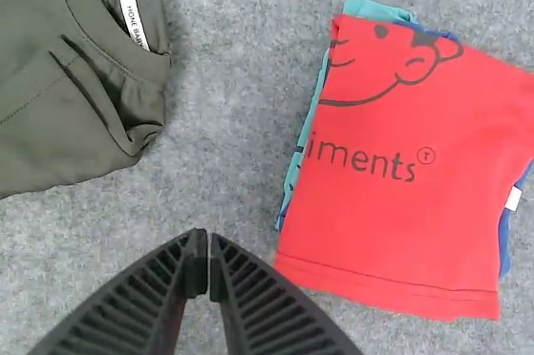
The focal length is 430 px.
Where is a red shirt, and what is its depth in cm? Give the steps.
Position in the image: (400, 173)
Endpoints: (379, 307), (440, 32)
Size in pixels = sqrt((440 - 379)**2 + (307 - 32)**2) = 282 px
Real size ~ 17.5 cm
Distance from the camera = focal length * real size / size in pixels = 430 * 17.5 / 282 = 26.7 cm
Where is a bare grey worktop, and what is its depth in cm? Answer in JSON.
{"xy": [228, 134], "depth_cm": 30.4}
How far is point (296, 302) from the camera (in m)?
0.097
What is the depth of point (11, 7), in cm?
28.2
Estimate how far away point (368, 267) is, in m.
0.267
